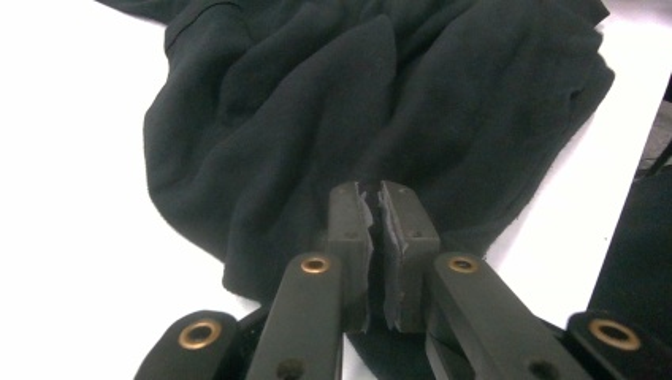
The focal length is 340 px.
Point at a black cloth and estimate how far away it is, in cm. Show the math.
Position in the image: (433, 95)
Edges: (146, 151), (557, 151)
Apparent size = 557 - 146 = 411 px
Real size ≈ 19.4 cm
Distance from the camera = focal length × real size / apparent size = 340 × 19.4 / 411 = 16.0 cm
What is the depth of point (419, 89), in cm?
16.0
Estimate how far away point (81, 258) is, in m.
0.14
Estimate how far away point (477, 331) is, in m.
0.05
